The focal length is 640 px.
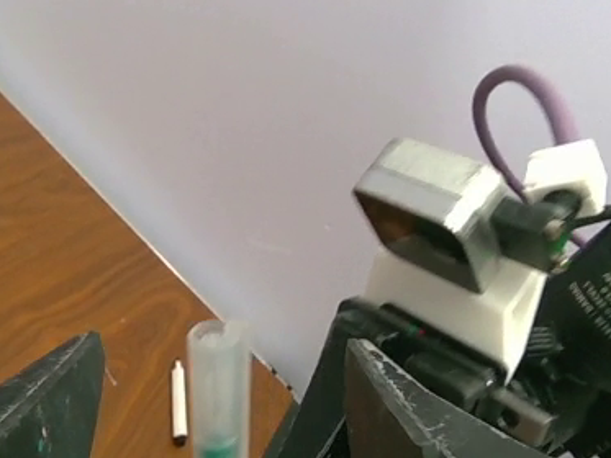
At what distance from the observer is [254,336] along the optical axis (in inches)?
34.45

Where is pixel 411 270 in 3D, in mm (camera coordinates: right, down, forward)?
(36, 14, 220)

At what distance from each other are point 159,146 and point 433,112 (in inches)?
14.03

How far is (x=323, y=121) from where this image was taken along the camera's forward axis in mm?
786

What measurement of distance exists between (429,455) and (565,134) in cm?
15.6

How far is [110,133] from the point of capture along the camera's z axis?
2.834ft

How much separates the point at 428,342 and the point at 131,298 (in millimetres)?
554

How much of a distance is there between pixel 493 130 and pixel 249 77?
29.7cm

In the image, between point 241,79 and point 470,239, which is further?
point 241,79

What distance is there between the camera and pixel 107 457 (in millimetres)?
528

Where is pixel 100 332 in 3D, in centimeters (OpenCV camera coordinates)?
(-20.8, 10.5, 63.1)

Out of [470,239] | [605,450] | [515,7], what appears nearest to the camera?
[470,239]

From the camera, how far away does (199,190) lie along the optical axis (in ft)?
2.784

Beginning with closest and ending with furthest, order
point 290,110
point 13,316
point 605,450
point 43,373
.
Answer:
point 43,373
point 605,450
point 13,316
point 290,110

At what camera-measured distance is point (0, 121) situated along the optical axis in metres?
0.766

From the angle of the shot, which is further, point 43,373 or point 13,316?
point 13,316

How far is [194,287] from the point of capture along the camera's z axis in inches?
34.61

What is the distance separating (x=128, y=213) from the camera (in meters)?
0.884

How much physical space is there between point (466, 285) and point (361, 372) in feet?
0.295

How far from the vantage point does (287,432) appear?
0.211 m

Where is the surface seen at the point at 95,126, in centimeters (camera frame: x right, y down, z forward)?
(-29.1, -14.2, 86.8)

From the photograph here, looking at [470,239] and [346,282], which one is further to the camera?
[346,282]

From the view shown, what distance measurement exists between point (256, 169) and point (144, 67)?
0.657 ft
